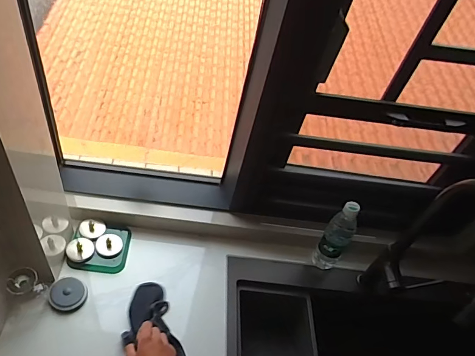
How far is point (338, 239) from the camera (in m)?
0.901
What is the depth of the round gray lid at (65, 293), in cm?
86.5
